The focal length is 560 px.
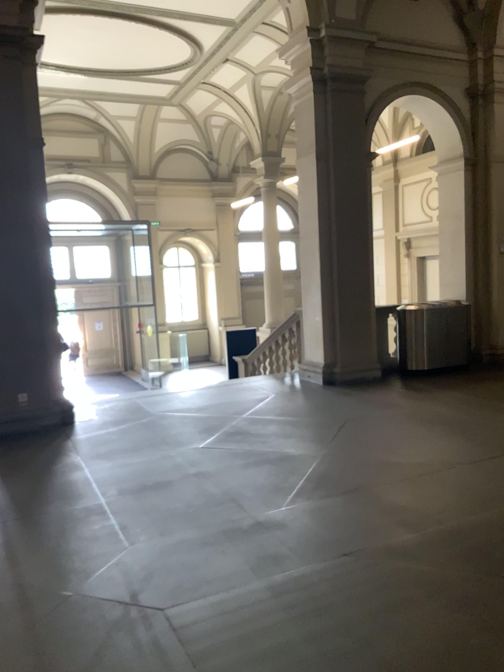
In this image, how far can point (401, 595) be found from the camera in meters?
2.63

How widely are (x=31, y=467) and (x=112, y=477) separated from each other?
846mm

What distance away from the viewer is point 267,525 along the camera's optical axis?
3473 mm

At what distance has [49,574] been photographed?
2994 mm

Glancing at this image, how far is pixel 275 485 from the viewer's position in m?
4.13

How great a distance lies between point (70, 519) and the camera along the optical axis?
3678 millimetres

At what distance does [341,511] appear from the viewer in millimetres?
3600

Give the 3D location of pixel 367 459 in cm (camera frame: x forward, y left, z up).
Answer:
(456, -94, -106)

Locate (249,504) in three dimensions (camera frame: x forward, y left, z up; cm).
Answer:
(382, 1, -119)

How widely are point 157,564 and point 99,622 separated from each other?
52cm

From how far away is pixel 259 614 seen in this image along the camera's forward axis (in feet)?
8.38

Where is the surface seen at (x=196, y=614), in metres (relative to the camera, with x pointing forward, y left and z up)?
(2.58, 0.25, -1.31)

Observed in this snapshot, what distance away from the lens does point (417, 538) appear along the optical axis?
318 centimetres

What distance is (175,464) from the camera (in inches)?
186

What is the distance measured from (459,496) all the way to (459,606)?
1288mm
